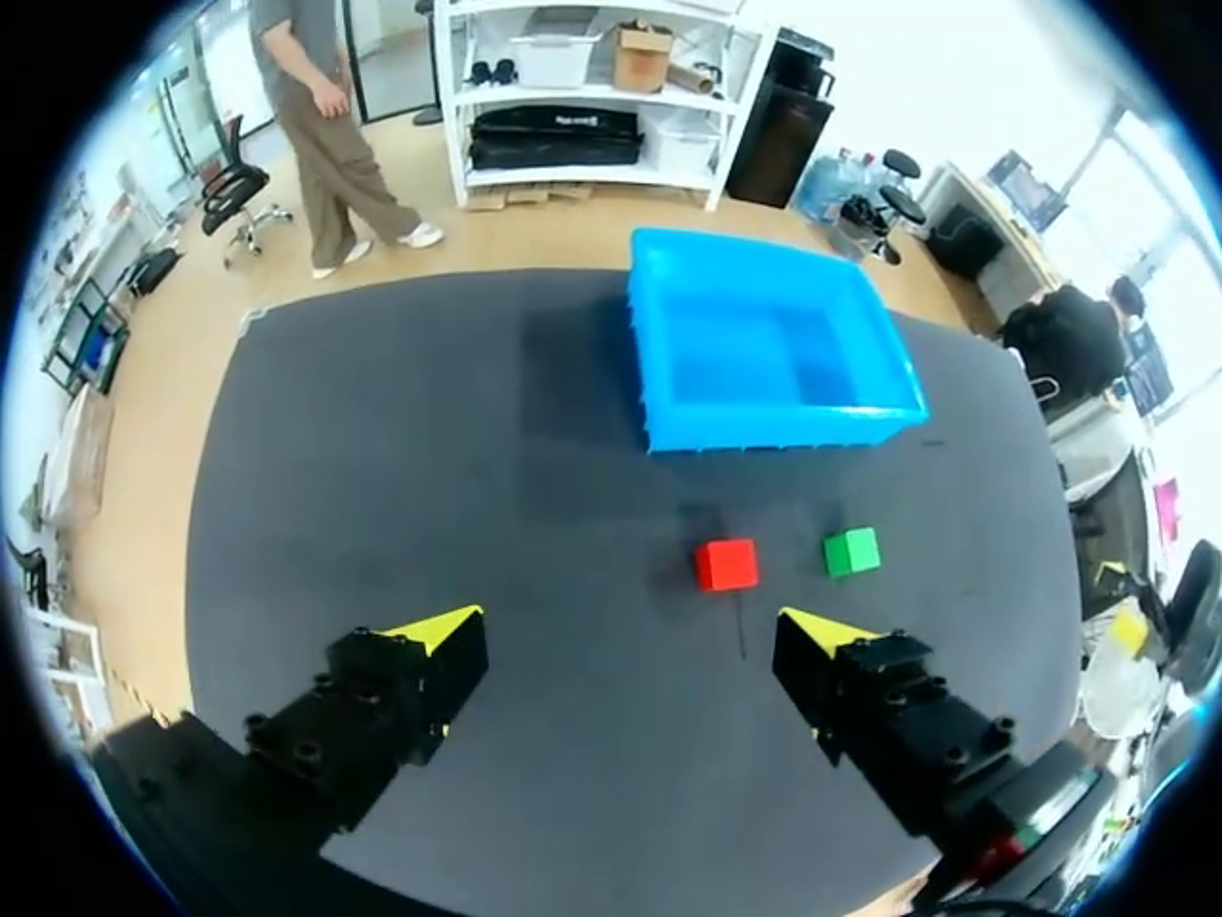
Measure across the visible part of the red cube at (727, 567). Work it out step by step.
True size ~ 3.1 cm
Endpoints: (727, 539), (727, 589)
Apparent size = 589 - 539 = 50 px
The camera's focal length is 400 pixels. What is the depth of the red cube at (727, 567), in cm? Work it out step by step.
Depth = focal length * true size / apparent size = 400 * 3.1 / 50 = 24.8 cm
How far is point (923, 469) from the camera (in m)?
0.321
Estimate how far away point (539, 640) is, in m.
0.227
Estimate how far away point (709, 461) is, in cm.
28.9
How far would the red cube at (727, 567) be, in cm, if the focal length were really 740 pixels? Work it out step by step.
Depth = focal length * true size / apparent size = 740 * 3.1 / 50 = 45.9 cm
